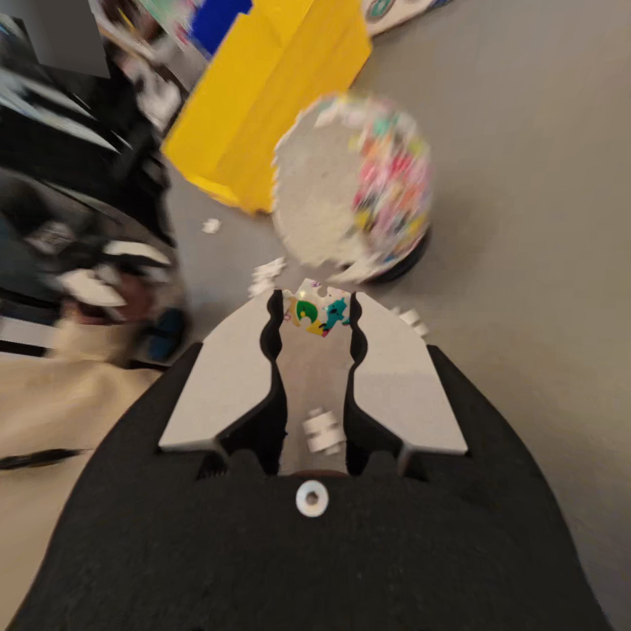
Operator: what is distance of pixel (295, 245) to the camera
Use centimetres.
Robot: ~21 centimetres
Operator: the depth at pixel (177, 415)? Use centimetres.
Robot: ~7 centimetres
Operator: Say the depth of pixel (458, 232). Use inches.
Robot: ~9 inches
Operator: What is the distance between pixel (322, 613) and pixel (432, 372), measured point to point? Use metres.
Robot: ~0.06 metres
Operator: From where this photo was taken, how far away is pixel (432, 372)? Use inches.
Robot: ~3 inches
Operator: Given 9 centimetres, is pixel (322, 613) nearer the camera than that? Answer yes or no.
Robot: Yes
